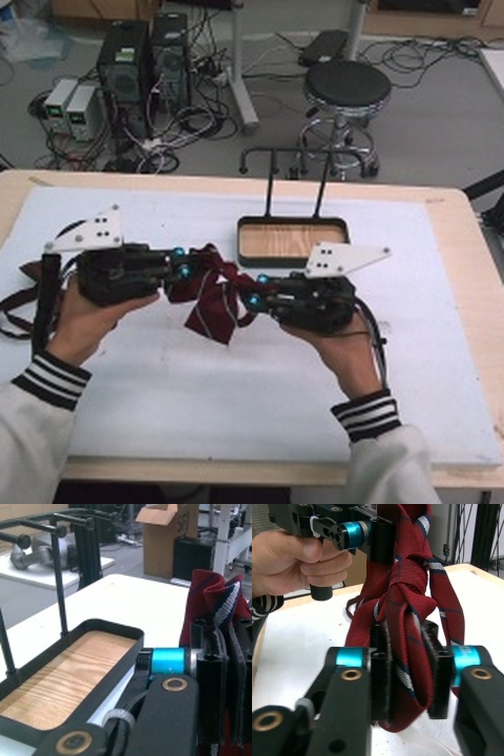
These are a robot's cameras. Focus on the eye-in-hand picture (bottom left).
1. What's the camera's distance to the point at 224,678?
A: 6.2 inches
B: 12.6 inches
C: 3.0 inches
C
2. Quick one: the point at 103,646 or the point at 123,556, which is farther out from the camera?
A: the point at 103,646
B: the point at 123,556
B
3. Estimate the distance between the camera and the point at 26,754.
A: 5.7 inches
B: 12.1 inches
B
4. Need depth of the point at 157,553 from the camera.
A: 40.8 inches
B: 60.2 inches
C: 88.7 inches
C
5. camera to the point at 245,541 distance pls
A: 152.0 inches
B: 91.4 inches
B
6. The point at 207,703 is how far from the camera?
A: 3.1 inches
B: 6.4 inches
A
